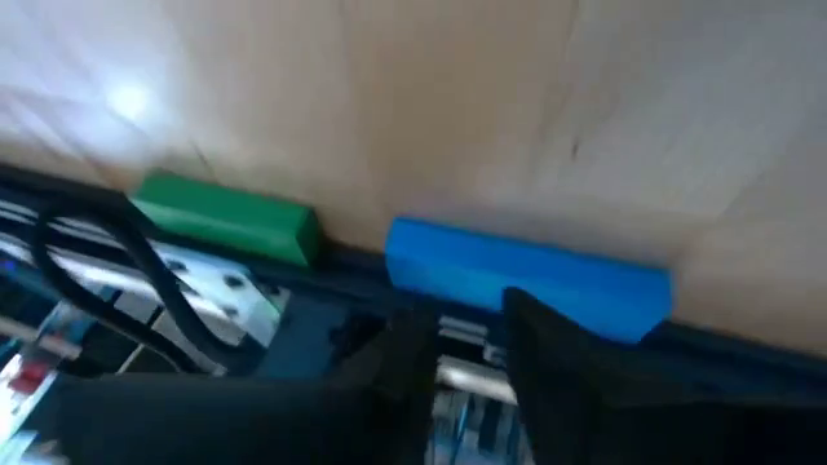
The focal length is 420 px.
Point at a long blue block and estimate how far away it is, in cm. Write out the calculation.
Position in the image: (452, 264)
Opposite edges: (385, 253), (670, 311)
Span in the image = √((670 − 385)² + (311 − 253)²) = 291 px
Real span ≈ 9.0 cm
Distance = focal length × real span ÷ span in the image = 420 × 9.0 ÷ 291 = 13.0 cm
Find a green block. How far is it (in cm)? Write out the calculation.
Position in the image: (262, 225)
Opposite edges: (136, 192), (319, 239)
Span in the image = √((319 − 136)² + (239 − 192)²) = 189 px
Real span ≈ 7.8 cm
Distance = focal length × real span ÷ span in the image = 420 × 7.8 ÷ 189 = 17.3 cm
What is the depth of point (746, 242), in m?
0.11
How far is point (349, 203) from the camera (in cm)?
15.3
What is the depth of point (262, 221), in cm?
16.1
